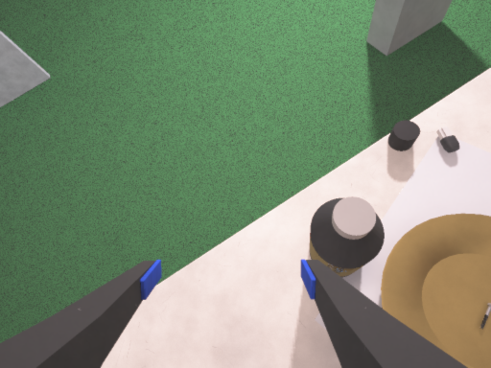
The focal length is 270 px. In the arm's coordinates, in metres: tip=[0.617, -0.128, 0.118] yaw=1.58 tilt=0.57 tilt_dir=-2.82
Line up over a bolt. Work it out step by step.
Bolt: pixel (486, 315)
Spot straight below the gripper: (271, 287)
Gap right in the image ~ 0.217 m
Gap up in the image ~ -0.030 m
Image right, in the arm's axes = (cos(yaw), sin(yaw)) = (cos(1.58), sin(1.58)) = (-0.009, 1.000)
Image up, in the arm's axes = (-sin(yaw), cos(yaw)) = (-1.000, -0.009)
Move = gap right * image right + gap up * image up = 0.217 * (-0.009, 1.000) + (-0.030) * (-1.000, -0.009) = (0.028, 0.217) m
New position = tip + move = (0.617, -0.128) + (0.028, 0.217) = (0.645, 0.089) m
Length of the move = sqrt(0.028**2 + 0.217**2) = 0.219 m
Lined up already (within 0.02 m)? 0.219 >= 0.02, so no
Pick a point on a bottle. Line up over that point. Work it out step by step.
Bottle: pixel (349, 225)
Spot straight below the gripper: (271, 287)
Gap right in the image ~ 0.076 m
Gap up in the image ~ 0.034 m
Image right, in the arm's axes = (cos(yaw), sin(yaw)) = (cos(1.58), sin(1.58)) = (-0.009, 1.000)
Image up, in the arm's axes = (-sin(yaw), cos(yaw)) = (-1.000, -0.009)
Move = gap right * image right + gap up * image up = 0.076 * (-0.009, 1.000) + 0.034 * (-1.000, -0.009) = (-0.035, 0.076) m
New position = tip + move = (0.617, -0.128) + (-0.035, 0.076) = (0.582, -0.052) m
Length of the move = sqrt((-0.035)**2 + 0.076**2) = 0.084 m
Lined up already (within 0.02 m)? 0.084 >= 0.02, so no
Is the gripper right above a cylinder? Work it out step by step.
Cylinder: pixel (404, 135)
Spot straight below the gripper: (271, 287)
Gap right in the image ~ 0.183 m
Gap up in the image ~ 0.178 m
Image right, in the arm's axes = (cos(yaw), sin(yaw)) = (cos(1.58), sin(1.58)) = (-0.009, 1.000)
Image up, in the arm's axes = (-sin(yaw), cos(yaw)) = (-1.000, -0.009)
Move = gap right * image right + gap up * image up = 0.183 * (-0.009, 1.000) + 0.178 * (-1.000, -0.009) = (-0.180, 0.181) m
New position = tip + move = (0.617, -0.128) + (-0.180, 0.181) = (0.437, 0.053) m
Length of the move = sqrt((-0.180)**2 + 0.181**2) = 0.255 m
Lined up (within 0.02 m)? 0.255 >= 0.02, so no
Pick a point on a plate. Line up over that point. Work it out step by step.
Plate: pixel (444, 285)
Spot straight below the gripper: (271, 287)
Gap right in the image ~ 0.188 m
Gap up in the image ~ -0.001 m
Image right, in the arm's axes = (cos(yaw), sin(yaw)) = (cos(1.58), sin(1.58)) = (-0.009, 1.000)
Image up, in the arm's axes = (-sin(yaw), cos(yaw)) = (-1.000, -0.009)
Move = gap right * image right + gap up * image up = 0.188 * (-0.009, 1.000) + (-0.001) * (-1.000, -0.009) = (-0.001, 0.188) m
New position = tip + move = (0.617, -0.128) + (-0.001, 0.188) = (0.616, 0.060) m
Length of the move = sqrt((-0.001)**2 + 0.188**2) = 0.188 m
Lined up already (within 0.02 m)? 0.188 >= 0.02, so no
